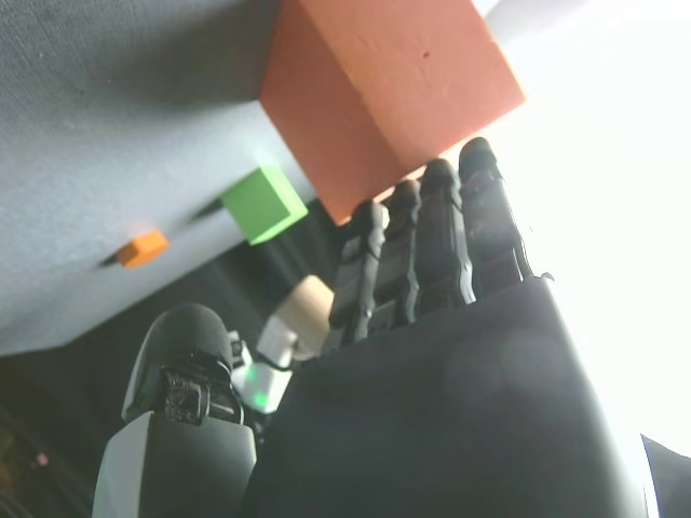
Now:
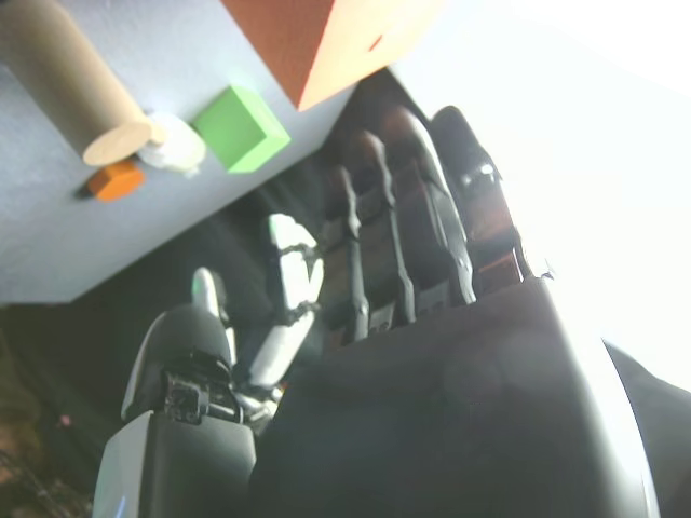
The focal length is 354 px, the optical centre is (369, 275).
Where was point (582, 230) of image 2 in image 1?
[568, 288]
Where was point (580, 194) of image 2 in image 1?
[566, 256]
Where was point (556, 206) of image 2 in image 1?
[544, 265]
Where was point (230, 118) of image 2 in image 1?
[256, 195]
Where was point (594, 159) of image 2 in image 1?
[579, 227]
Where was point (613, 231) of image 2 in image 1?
[596, 290]
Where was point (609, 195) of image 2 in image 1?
[593, 259]
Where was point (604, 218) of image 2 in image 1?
[587, 279]
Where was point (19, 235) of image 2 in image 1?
[43, 301]
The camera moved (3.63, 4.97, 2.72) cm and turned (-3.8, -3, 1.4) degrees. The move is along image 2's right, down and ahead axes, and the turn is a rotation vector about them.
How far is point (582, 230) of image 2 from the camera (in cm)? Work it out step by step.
Match in image 1: (568, 288)
Lens distortion: small
With the camera's turn undone = (568, 288) rotated by (3.8, 3, -1.4) degrees = (593, 259)
Shift in y = 259 - 230 = 29 px
Pixels from centre = 259 - 275 = -16 px
Depth = (focal length × move down - pixels from centre × move ahead) / shift = (354 × 4.97 - (-16) × 2.72) / 29 = (1759.38 - (-43.52)) / 29 = 1802.9 / 29 = 62.2 cm
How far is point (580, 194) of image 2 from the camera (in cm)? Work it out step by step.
Match in image 1: (566, 256)
Lens distortion: small
With the camera's turn undone = (566, 256) rotated by (3.8, 3, -1.4) degrees = (592, 226)
Shift in y = 226 - 194 = 32 px
Pixels from centre = 226 - 275 = -49 px
Depth = (focal length × move down - pixels from centre × move ahead) / shift = (354 × 4.97 - (-49) × 2.72) / 32 = (1759.38 - (-133.28)) / 32 = 1892.66 / 32 = 59.1 cm
